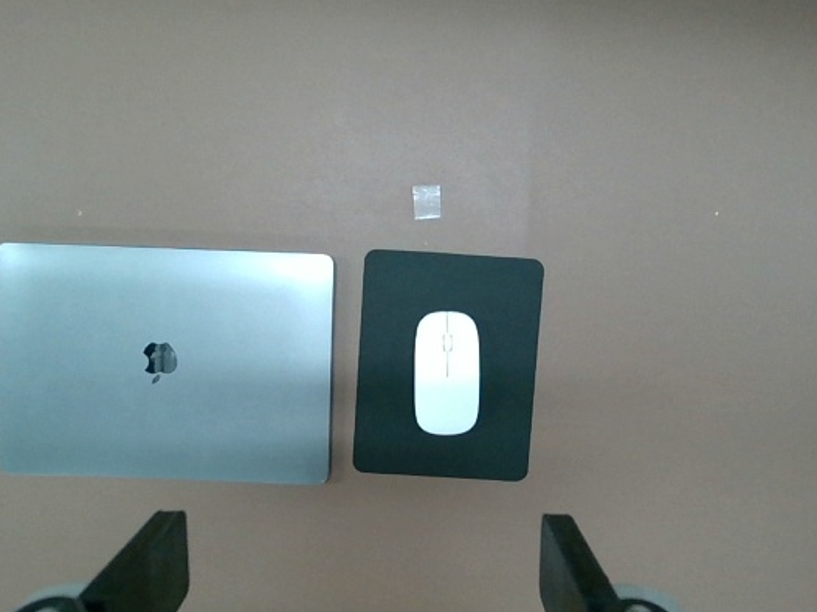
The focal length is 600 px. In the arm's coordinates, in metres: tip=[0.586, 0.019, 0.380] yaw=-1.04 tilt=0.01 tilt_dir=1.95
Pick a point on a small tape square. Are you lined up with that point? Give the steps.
Small tape square: at (428, 200)
Going straight down, the gripper lands at: (395, 333)
Error right in the image ~ 0.032 m
Error up in the image ~ 0.118 m
Image right, in the arm's axes = (cos(yaw), sin(yaw)) = (cos(-1.04), sin(-1.04)) = (0.506, -0.862)
Image up, in the arm's axes = (-sin(yaw), cos(yaw)) = (0.862, 0.506)
Move = error right * image right + error up * image up = 0.032 * (0.506, -0.862) + 0.118 * (0.862, 0.506) = (0.118, 0.032) m
Target = tip + move = (0.586, 0.019) + (0.118, 0.032) = (0.704, 0.051) m
Length of the move = sqrt(0.118**2 + 0.032**2) = 0.122 m
Lined up (within 0.02 m)? 0.122 >= 0.02, so no
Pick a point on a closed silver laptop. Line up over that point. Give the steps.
Closed silver laptop: at (163, 363)
Going straight down, the gripper lands at: (395, 333)
Error right in the image ~ -0.206 m
Error up in the image ~ -0.021 m
Image right, in the arm's axes = (cos(yaw), sin(yaw)) = (cos(-1.04), sin(-1.04)) = (0.506, -0.862)
Image up, in the arm's axes = (-sin(yaw), cos(yaw)) = (0.862, 0.506)
Move = error right * image right + error up * image up = -0.206 * (0.506, -0.862) + (-0.021) * (0.862, 0.506) = (-0.122, 0.167) m
Target = tip + move = (0.586, 0.019) + (-0.122, 0.167) = (0.464, 0.186) m
Length of the move = sqrt((-0.122)**2 + 0.167**2) = 0.207 m
Lined up to begin with (within 0.02 m)? 0.207 >= 0.02, so no
